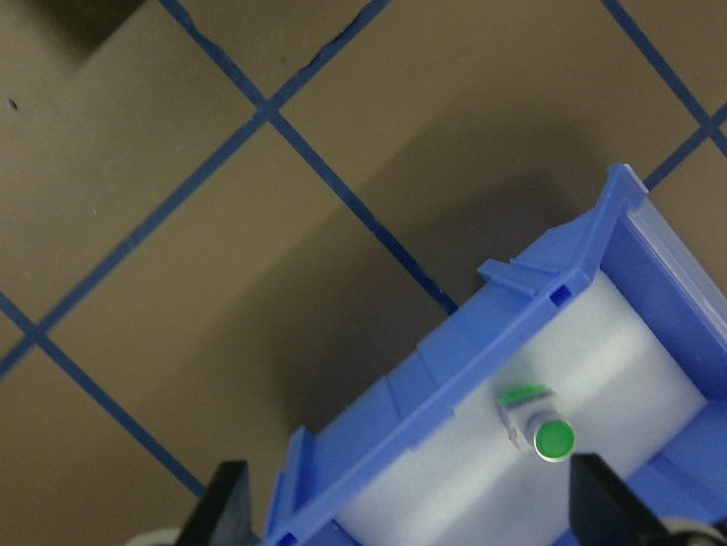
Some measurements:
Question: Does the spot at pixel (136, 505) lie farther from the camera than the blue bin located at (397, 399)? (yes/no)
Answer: yes

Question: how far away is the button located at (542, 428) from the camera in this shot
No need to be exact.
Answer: 0.36 metres

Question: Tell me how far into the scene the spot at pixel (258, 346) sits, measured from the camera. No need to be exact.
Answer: 0.39 metres

